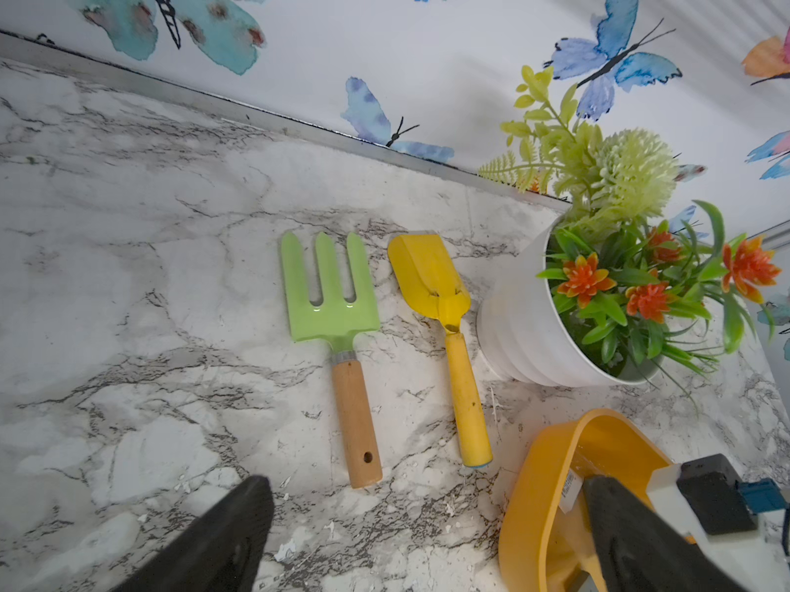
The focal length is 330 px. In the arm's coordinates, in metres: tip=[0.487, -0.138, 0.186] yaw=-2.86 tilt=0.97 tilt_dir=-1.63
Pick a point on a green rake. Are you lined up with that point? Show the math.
Green rake: at (328, 292)
Going straight down, the gripper lands at: (321, 471)
Gap right in the picture ≈ -0.012 m (measured in the arm's xy plane; from this camera angle, the point appears right of the landing spot)
Gap up in the picture ≈ 0.124 m
Picture right, in the arm's axes = (cos(yaw), sin(yaw)) = (cos(-2.86), sin(-2.86)) = (-0.961, -0.278)
Picture up, in the arm's axes = (-sin(yaw), cos(yaw)) = (0.278, -0.961)
Move = gap right * picture right + gap up * picture up = -0.012 * (-0.961, -0.278) + 0.124 * (0.278, -0.961) = (0.046, -0.116) m
New position = tip + move = (0.487, -0.138) + (0.046, -0.116) = (0.533, -0.254) m
Length of the move = sqrt(0.046^2 + (-0.116)^2) = 0.125 m
Lined up (within 0.02 m)? 0.125 >= 0.02, so no
